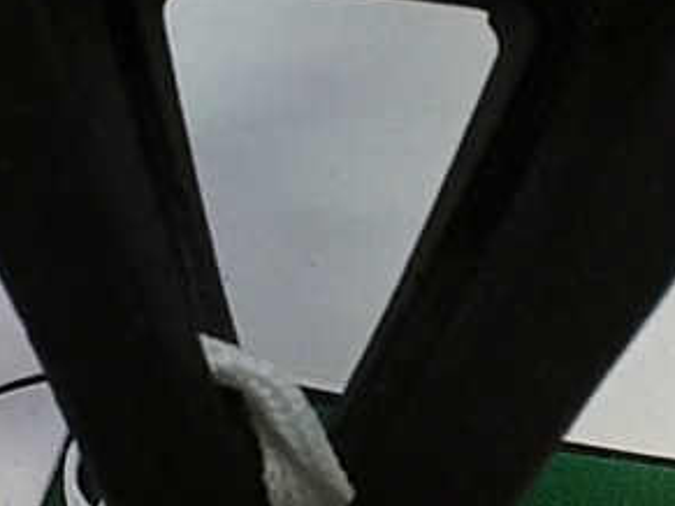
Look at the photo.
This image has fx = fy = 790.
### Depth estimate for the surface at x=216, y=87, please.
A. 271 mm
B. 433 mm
A.

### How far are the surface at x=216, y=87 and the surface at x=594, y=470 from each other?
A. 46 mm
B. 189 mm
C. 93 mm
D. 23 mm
B.

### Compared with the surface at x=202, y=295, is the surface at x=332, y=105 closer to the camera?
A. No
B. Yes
A.

